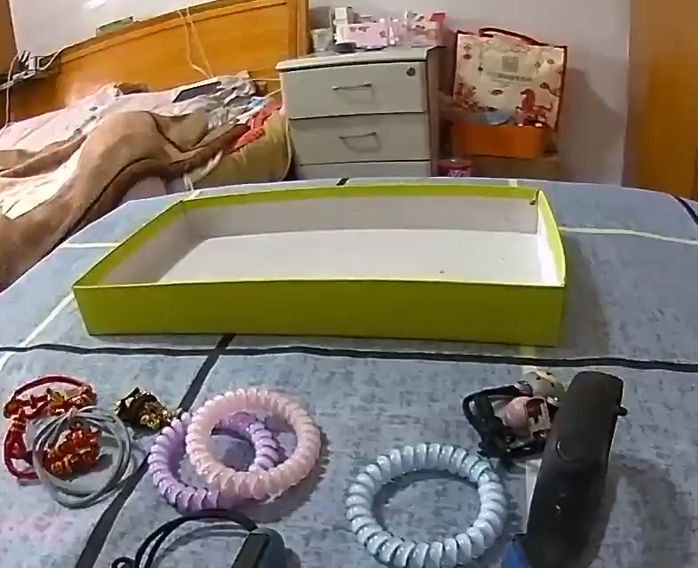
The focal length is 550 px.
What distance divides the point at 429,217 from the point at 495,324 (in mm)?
151

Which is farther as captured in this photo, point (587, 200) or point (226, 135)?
point (226, 135)

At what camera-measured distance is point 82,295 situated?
30.3cm

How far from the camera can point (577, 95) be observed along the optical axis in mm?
1671

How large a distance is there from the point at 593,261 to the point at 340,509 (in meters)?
0.242

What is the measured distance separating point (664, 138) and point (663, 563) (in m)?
1.332

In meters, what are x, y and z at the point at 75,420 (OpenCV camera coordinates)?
(-0.127, 0.056, 0.225)

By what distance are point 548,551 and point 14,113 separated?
2.664 meters

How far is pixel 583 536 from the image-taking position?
0.143 meters

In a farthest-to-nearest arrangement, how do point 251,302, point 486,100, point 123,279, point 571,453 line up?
point 486,100 > point 123,279 > point 251,302 > point 571,453

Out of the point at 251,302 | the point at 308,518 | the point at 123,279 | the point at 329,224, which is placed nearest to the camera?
the point at 308,518

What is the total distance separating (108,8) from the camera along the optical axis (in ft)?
6.336

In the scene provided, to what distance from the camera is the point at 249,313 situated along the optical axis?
0.920ft

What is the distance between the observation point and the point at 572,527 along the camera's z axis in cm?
13.1

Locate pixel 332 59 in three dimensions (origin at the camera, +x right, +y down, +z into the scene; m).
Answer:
(-0.051, -0.611, 1.390)

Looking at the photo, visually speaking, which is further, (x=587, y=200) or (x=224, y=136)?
(x=224, y=136)

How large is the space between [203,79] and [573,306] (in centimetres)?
187.1

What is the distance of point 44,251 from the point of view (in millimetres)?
738

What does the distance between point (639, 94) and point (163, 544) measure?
1699mm

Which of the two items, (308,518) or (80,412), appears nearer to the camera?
(308,518)

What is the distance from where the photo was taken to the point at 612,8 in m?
1.503

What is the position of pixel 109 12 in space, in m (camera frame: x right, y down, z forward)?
(-0.988, -1.186, 1.940)

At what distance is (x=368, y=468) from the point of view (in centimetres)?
18.5
